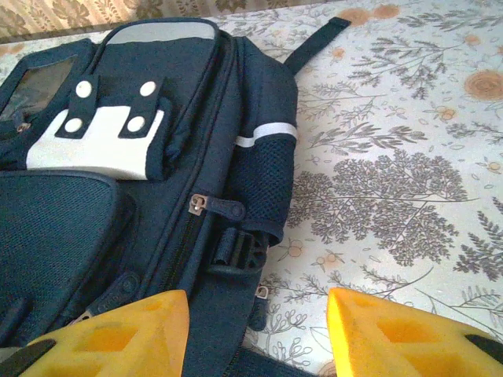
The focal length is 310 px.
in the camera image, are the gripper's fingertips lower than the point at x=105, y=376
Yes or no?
no
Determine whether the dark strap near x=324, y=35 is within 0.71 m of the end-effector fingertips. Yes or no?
yes
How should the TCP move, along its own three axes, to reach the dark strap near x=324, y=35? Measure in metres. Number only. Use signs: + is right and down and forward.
0.088, -0.083, 0.350
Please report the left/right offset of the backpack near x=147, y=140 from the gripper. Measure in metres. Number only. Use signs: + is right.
-0.075
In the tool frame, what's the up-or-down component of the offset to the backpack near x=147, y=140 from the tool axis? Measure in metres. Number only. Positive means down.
-0.011
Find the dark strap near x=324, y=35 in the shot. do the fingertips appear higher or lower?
lower
